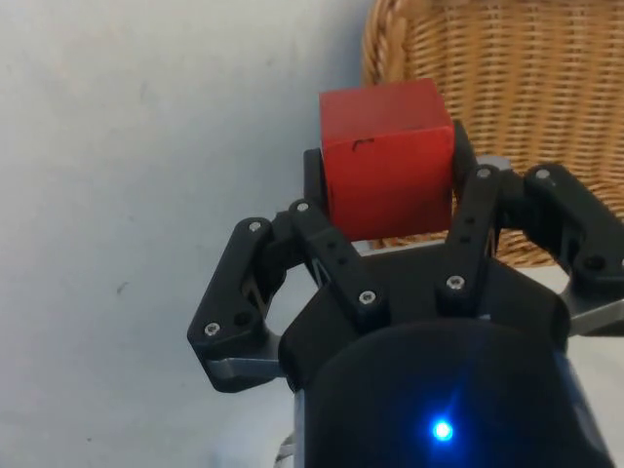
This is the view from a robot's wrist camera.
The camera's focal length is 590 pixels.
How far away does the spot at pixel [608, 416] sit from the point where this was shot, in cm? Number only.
59.8
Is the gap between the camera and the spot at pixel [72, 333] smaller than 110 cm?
Yes
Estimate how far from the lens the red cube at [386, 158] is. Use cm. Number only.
19.4
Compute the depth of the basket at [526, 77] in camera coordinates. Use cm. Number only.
36.7
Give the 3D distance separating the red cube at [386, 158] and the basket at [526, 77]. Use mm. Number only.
217
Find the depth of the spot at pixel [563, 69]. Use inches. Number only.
14.4
